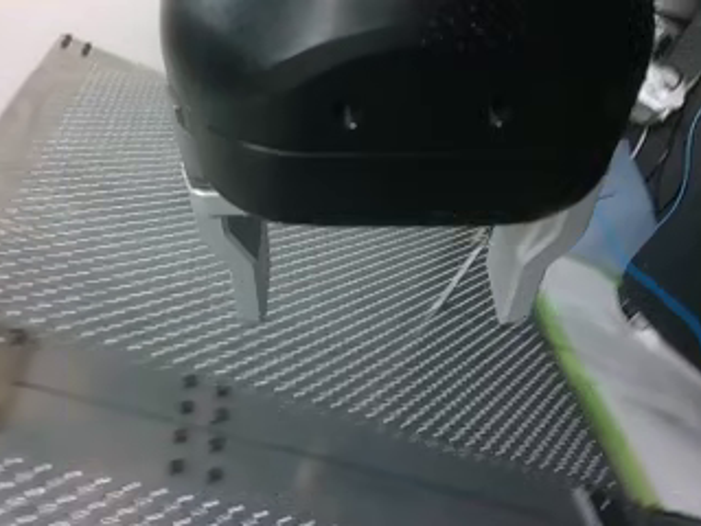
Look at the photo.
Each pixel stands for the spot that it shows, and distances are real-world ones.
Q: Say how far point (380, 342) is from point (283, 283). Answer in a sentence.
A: Taking depth into account, point (380, 342) and point (283, 283) are 13.1 centimeters apart.
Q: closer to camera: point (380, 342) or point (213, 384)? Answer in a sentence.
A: Weighing point (380, 342) against point (213, 384) for camera distance, the nearer is point (213, 384).
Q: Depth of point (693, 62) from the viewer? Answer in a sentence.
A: The photo places point (693, 62) at a depth of 165.1 centimeters.
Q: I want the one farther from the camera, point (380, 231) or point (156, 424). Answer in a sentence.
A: From the camera's viewpoint, the farther of point (380, 231) and point (156, 424) is point (380, 231).
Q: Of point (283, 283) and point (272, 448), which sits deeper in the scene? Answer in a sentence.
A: When point (283, 283) and point (272, 448) are compared by camera distance, the farther is point (283, 283).
